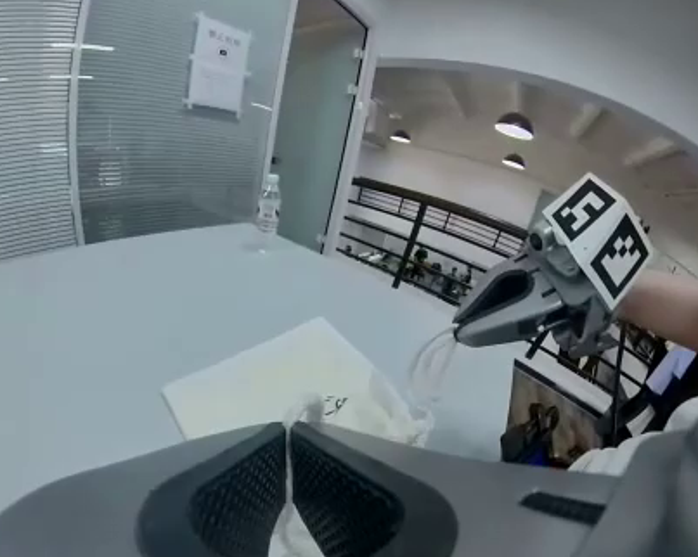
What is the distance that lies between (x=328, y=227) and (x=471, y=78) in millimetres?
2928

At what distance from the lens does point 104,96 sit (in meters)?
0.67

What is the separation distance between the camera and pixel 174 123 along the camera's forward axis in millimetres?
990

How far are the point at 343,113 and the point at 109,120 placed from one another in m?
1.93

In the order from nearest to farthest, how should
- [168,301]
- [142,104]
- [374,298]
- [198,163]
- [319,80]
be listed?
[168,301] < [374,298] < [142,104] < [198,163] < [319,80]

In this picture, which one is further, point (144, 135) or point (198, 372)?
point (144, 135)

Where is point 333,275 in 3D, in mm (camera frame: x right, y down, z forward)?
(-42, -7, 719)

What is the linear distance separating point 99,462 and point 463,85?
4.55m

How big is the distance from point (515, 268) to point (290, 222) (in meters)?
2.58

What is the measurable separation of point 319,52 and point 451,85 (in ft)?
7.19

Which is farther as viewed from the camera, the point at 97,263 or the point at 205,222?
the point at 205,222

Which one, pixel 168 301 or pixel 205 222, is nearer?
pixel 168 301

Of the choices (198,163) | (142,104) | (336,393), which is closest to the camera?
(336,393)

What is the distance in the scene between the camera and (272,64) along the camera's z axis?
130.3cm

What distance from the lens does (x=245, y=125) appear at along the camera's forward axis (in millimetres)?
1343

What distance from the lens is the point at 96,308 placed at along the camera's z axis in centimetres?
32.1

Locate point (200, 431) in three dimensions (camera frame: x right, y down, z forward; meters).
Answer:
(-0.152, 0.165, 0.221)

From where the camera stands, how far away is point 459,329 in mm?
255

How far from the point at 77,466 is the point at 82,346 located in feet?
0.64

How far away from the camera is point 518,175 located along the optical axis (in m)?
3.90

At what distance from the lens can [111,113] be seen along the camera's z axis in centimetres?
72.3

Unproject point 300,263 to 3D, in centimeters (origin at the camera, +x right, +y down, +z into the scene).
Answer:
(-13.8, -4.3, 74.2)

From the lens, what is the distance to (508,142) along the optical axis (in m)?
3.60
